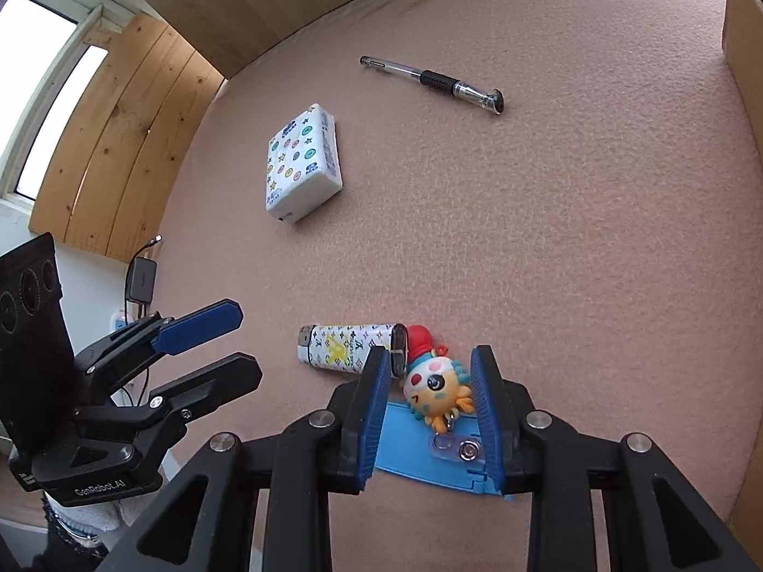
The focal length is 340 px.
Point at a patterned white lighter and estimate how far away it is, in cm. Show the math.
Location: (349, 346)
Opposite edges: (352, 325), (352, 372)
Span in the image = 372 − 325 = 47 px
Real span ≈ 2.2 cm
Depth = focal length × real span / span in the image = 340 × 2.2 / 47 = 15.9 cm
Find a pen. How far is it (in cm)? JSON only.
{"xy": [433, 80], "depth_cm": 18.2}
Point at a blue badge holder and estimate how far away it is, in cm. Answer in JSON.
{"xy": [428, 463], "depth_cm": 13.3}
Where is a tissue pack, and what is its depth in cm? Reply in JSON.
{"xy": [303, 164], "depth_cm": 19.0}
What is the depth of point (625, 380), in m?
0.108
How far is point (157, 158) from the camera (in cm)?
40.7
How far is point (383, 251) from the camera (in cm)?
17.7
